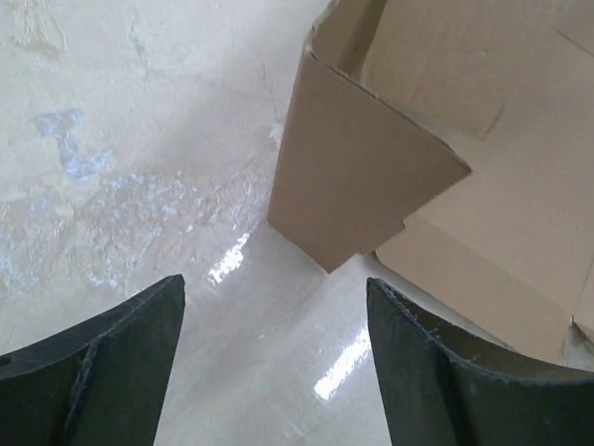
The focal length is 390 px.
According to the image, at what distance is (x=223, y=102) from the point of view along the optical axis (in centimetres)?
29.2

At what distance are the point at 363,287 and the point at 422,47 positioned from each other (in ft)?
0.570

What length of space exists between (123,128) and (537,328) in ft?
1.125

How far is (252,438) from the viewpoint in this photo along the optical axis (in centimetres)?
24.2

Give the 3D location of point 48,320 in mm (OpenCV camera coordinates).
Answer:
(-153, 60, 236)

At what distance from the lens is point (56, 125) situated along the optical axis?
0.868 feet

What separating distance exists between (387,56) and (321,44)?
0.139ft

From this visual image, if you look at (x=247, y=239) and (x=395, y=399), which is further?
(x=247, y=239)

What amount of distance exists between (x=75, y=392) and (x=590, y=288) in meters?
0.370

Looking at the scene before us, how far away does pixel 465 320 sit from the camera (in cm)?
28.8

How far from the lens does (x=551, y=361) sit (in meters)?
0.292

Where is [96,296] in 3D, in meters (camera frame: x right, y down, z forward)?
(-0.127, 0.047, 0.244)

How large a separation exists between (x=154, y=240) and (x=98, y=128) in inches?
3.57

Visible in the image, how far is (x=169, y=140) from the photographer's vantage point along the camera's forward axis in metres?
0.277

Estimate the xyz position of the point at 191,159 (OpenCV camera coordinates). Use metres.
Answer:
(-0.075, -0.046, 0.277)

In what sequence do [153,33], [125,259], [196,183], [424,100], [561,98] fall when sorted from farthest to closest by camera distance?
[561,98], [153,33], [196,183], [125,259], [424,100]

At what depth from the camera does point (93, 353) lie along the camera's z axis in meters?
0.080

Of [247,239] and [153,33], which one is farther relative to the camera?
[153,33]

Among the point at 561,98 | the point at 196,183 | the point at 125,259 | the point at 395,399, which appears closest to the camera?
the point at 395,399

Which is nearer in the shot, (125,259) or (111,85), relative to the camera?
(125,259)

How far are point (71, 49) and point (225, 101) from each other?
117mm

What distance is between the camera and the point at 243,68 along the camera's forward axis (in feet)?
0.990

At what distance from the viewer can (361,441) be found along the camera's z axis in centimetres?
25.4
